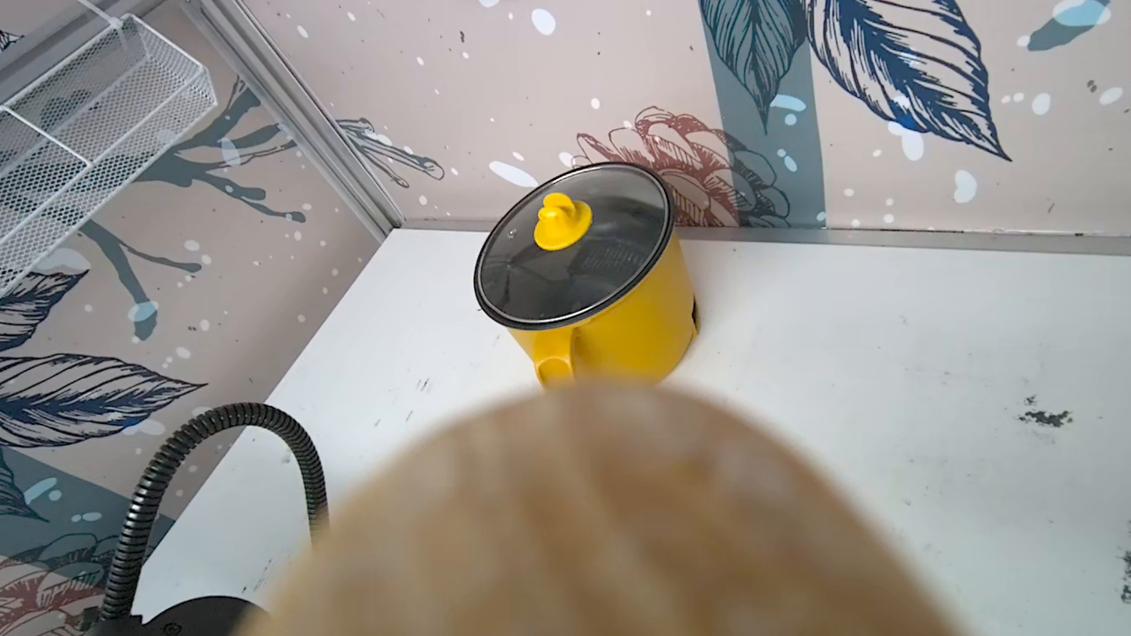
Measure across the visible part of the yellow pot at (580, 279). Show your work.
Real size ≈ 16.2 cm
Edges: (480, 306), (683, 259)
Apparent size = √((683 − 480)² + (306 − 259)²) = 208 px
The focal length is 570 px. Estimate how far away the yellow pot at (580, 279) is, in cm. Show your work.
Distance = focal length × real size ÷ apparent size = 570 × 16.2 ÷ 208 = 44.4 cm
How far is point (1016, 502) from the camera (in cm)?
35.6
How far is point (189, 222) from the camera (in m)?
0.670
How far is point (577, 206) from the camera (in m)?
0.445
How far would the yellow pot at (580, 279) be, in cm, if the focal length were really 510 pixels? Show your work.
Distance = focal length × real size ÷ apparent size = 510 × 16.2 ÷ 208 = 39.7 cm
